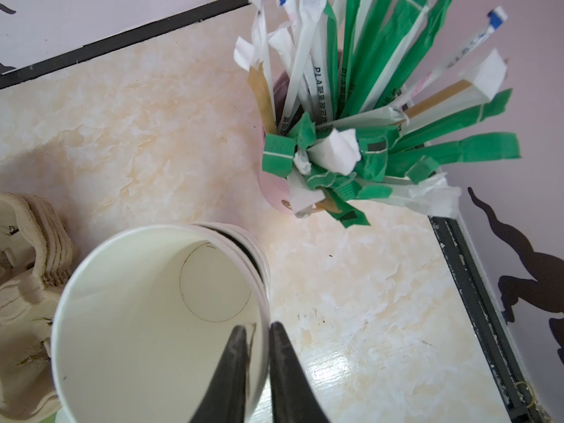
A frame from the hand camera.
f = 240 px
Input: Which of the spot at (510,363) and the spot at (337,180) is at the greater distance from the camera?
Output: the spot at (510,363)
Input: Would you say the spot at (494,323) sits under 83 cm away from the camera? Answer yes or no.
Output: yes
Input: Hey, which is nearer the camera, the spot at (26,392) or the spot at (40,192)?
Output: the spot at (26,392)
Input: dist the spot at (494,323) to the spot at (22,350)?
Output: 59.7 cm
